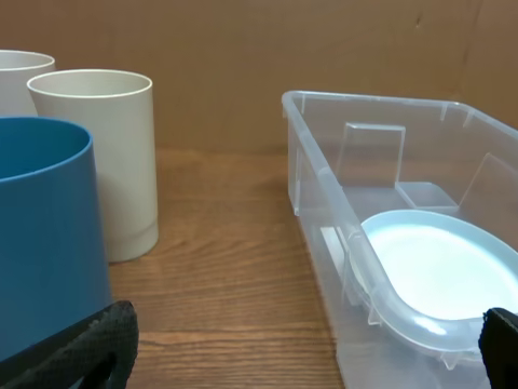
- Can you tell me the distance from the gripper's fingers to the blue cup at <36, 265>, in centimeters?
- 17.7 centimeters.
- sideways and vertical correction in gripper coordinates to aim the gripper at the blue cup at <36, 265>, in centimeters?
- 15.0 centimeters to the left, then 4.5 centimeters down.
